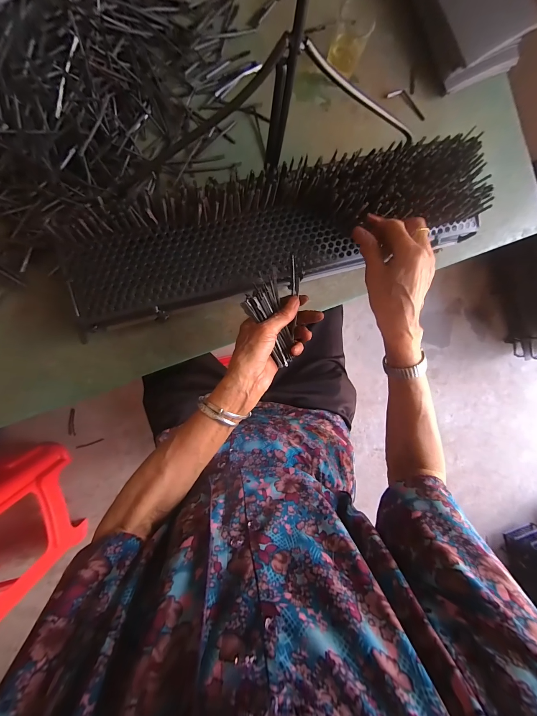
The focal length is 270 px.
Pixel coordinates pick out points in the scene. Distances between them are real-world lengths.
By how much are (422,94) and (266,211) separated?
0.412 m

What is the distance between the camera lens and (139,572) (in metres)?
0.251

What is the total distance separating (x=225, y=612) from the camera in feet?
0.633

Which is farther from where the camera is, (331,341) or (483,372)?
(483,372)

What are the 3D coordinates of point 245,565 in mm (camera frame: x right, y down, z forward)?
(-20, 180, 230)

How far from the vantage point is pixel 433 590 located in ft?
0.716

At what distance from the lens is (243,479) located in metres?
0.330

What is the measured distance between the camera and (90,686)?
6.60 inches

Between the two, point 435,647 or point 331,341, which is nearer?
point 435,647

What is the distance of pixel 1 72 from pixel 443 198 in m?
0.591

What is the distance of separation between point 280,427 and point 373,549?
0.691 feet

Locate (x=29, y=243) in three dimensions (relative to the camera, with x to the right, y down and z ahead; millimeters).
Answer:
(-361, -173, 401)

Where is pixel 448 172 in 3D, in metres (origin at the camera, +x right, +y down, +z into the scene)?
(0.251, -0.258, 0.369)

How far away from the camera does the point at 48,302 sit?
412mm

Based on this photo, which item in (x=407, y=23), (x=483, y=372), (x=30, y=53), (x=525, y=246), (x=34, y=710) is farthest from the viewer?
(x=483, y=372)

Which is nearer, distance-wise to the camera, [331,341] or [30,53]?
[30,53]

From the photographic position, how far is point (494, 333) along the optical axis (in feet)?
4.038

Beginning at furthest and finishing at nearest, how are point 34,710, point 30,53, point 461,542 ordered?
point 30,53
point 461,542
point 34,710

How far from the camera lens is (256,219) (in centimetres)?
37.2

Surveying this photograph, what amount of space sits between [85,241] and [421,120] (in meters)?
0.606

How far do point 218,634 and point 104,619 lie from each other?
103 mm

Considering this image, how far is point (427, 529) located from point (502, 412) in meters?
1.386

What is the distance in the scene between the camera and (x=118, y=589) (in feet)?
0.779
